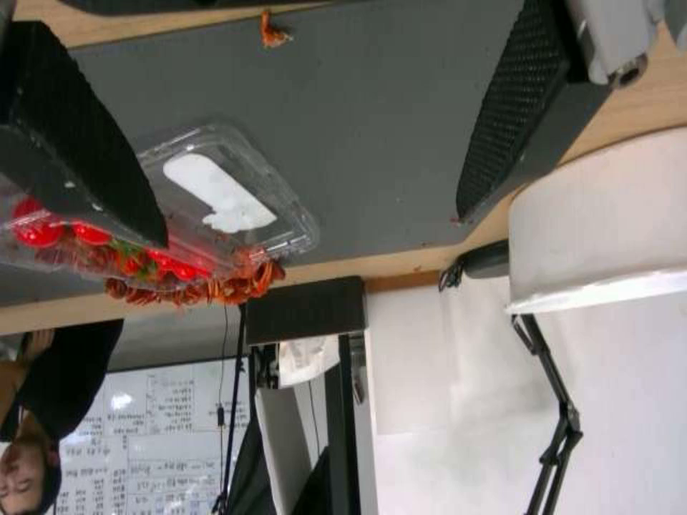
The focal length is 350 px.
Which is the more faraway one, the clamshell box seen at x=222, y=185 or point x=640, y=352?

point x=640, y=352

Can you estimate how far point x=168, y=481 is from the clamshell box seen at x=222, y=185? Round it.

271cm

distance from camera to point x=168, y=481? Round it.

240cm

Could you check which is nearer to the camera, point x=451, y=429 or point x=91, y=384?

point x=451, y=429

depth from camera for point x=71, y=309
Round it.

63cm

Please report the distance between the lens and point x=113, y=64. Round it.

16cm

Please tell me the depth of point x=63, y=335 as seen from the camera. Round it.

156cm

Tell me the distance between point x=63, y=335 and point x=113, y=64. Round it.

186cm

